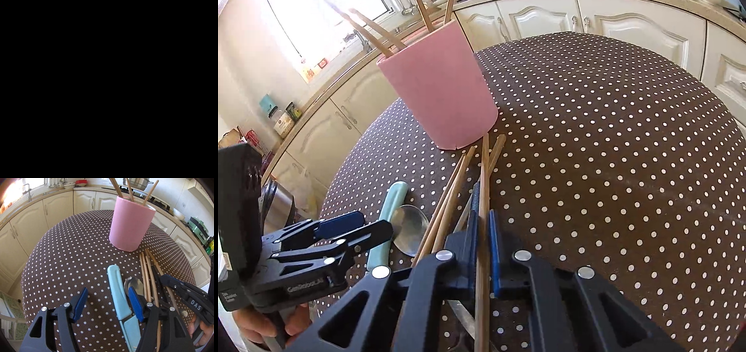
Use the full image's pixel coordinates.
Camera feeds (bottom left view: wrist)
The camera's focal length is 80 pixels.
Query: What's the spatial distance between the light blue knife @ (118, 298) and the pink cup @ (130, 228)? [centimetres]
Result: Roughly 12.1cm in a straight line.
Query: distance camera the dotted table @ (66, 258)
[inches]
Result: Around 5.7in.
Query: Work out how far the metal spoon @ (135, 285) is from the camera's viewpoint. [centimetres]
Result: Roughly 13.6cm.
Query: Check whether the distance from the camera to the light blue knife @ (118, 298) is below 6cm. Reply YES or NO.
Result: NO.
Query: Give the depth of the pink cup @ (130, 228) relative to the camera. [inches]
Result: Looks like 5.2in.
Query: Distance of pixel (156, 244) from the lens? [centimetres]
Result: About 22.7cm.
